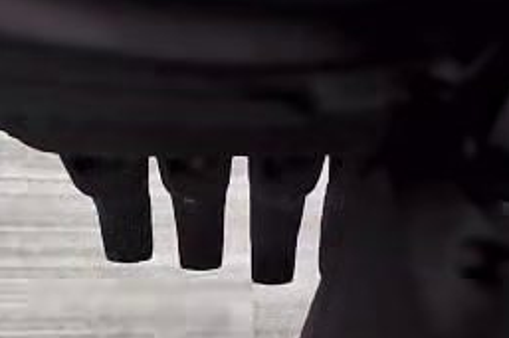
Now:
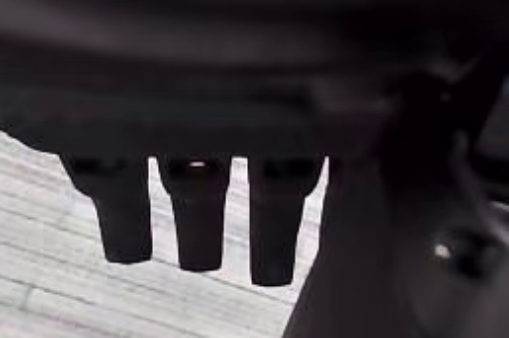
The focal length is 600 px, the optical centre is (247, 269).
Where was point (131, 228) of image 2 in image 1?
on the gripper
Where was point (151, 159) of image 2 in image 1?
on the gripper
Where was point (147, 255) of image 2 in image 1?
on the gripper
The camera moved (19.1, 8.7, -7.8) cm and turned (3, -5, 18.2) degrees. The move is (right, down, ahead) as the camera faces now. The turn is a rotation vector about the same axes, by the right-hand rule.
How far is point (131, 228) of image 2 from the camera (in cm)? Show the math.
In image 1: it moves with the camera, so can't triangulate
Depth ≈ 7.1 cm
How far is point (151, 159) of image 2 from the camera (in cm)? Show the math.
In image 1: it moves with the camera, so can't triangulate
Depth ≈ 7.3 cm
